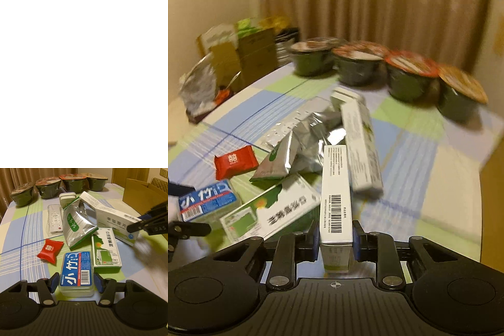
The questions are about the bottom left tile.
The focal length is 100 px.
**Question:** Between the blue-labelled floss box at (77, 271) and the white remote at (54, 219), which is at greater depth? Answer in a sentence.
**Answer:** Comparing how far the blue-labelled floss box at (77, 271) and the white remote at (54, 219) are from the camera, the farther is the white remote.

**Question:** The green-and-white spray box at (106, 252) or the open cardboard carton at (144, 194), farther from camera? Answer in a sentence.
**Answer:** Of the two, the green-and-white spray box at (106, 252) and the open cardboard carton at (144, 194), the farther is the open cardboard carton.

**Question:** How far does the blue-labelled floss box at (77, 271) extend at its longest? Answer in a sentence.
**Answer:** Measured end to end, the blue-labelled floss box at (77, 271) is approximately 7.6 centimeters.

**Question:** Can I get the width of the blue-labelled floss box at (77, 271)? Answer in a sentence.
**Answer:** Width-wise, the blue-labelled floss box at (77, 271) comes in at 4.9 centimeters.

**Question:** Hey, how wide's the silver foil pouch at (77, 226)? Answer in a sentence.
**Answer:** The span of the silver foil pouch at (77, 226) from edge to edge is 7.3 centimeters.

